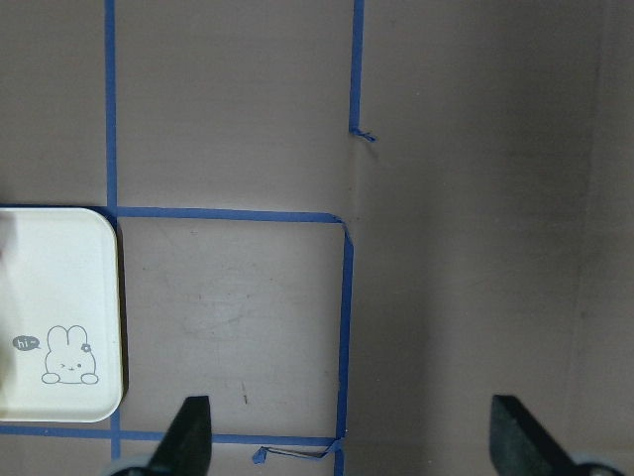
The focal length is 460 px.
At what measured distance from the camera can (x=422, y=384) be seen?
48.4 centimetres

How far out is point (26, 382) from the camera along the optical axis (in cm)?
48.5

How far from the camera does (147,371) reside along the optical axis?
1.591 ft

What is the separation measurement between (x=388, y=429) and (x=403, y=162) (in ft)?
0.926

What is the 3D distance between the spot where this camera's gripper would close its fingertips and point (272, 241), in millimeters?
319

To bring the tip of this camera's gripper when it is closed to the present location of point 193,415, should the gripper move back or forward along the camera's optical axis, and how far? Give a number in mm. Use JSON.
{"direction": "back", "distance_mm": 30}

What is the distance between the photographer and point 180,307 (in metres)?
0.477

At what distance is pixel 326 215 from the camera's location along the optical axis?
465mm

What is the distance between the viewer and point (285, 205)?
1.523 ft

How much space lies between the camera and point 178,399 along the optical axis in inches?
19.22

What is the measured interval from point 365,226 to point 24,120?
0.356m

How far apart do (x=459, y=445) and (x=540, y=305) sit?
17.2cm

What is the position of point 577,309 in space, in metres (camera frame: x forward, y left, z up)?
(0.475, -0.266, -0.072)

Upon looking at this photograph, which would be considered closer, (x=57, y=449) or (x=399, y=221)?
(x=399, y=221)

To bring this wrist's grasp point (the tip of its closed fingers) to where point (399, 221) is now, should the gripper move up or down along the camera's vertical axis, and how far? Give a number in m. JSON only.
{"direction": "up", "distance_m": 0.076}

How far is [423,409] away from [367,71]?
1.152 feet

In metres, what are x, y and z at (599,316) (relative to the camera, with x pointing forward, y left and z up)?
(0.475, -0.291, -0.080)

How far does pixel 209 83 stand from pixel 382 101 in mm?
171

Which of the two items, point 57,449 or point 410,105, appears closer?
point 410,105

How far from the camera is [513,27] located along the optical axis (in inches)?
17.44

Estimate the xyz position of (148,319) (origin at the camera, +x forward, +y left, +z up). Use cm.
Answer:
(47.8, 17.8, -8.3)

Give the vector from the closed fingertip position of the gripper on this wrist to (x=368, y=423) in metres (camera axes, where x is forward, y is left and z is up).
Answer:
(0.330, -0.039, -0.139)

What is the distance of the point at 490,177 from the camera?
0.460 metres

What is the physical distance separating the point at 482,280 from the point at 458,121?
0.162 meters
